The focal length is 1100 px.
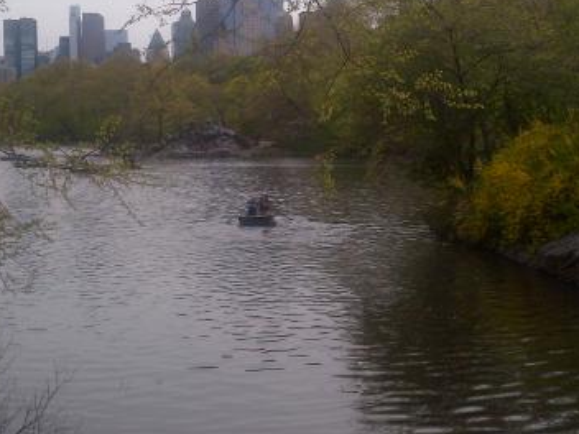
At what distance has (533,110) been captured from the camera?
89.5 feet

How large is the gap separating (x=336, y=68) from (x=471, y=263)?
50.0ft

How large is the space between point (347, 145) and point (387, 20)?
11.6 metres

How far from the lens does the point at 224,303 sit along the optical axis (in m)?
18.0

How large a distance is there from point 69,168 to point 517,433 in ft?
16.5

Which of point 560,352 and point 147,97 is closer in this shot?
point 147,97

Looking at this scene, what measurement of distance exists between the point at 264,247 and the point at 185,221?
6051mm

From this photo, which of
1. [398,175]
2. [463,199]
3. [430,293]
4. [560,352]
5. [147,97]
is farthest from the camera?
[398,175]

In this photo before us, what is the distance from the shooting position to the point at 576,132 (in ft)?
76.1

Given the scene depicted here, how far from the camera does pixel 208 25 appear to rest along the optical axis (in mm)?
8138

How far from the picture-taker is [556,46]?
83.1ft

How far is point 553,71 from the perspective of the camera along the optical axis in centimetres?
2538

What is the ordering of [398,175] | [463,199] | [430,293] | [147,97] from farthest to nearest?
[398,175], [463,199], [430,293], [147,97]

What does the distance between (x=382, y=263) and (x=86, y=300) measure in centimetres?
711

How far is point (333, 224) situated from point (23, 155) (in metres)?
21.1

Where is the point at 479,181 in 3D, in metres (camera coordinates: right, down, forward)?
(4.55, -0.85, 26.32)

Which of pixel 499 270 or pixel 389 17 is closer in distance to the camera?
pixel 389 17

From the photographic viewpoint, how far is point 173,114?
9.16m

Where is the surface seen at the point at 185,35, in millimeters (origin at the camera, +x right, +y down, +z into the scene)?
(-787, -1369, 8236)

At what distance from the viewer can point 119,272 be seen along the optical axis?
69.3 ft

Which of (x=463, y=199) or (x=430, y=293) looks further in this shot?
(x=463, y=199)

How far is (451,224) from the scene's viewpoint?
26781 mm

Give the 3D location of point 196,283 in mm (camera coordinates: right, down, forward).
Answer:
(-1678, 1198, 19975)
